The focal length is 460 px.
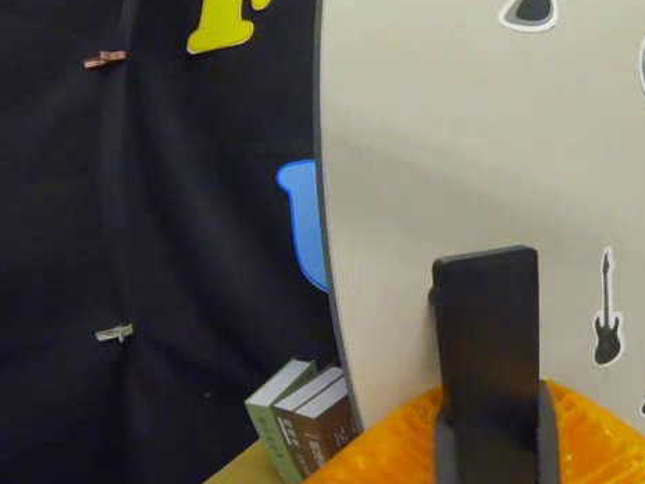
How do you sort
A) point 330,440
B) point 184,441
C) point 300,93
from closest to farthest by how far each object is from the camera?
point 330,440 → point 300,93 → point 184,441

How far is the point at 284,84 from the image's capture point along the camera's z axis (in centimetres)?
77.9

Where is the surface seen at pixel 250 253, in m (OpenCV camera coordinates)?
(-0.134, 0.027, 0.840)

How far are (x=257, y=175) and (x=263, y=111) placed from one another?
131mm

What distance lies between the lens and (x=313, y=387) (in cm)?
61.9

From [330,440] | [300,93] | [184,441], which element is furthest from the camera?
[184,441]

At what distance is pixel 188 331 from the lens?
93.2 centimetres

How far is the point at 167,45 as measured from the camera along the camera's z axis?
885mm

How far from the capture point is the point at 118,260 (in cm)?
98.4

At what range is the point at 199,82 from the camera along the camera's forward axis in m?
0.854

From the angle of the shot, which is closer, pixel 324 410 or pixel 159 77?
pixel 324 410

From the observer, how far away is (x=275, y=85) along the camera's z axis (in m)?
0.786

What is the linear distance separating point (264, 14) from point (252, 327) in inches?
26.21

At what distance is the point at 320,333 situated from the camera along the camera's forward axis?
2.680ft

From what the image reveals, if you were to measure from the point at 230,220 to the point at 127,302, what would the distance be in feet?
1.290

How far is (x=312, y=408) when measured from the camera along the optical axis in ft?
1.838

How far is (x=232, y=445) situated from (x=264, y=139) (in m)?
0.779

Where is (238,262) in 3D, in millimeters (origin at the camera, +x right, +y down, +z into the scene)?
(-158, 44, 838)

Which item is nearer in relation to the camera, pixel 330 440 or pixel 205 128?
pixel 330 440

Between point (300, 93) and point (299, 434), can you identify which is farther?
point (300, 93)

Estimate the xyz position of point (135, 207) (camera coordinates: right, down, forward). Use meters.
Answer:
(-0.427, -0.069, 0.961)

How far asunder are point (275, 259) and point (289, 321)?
5.11 inches

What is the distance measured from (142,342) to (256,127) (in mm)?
625
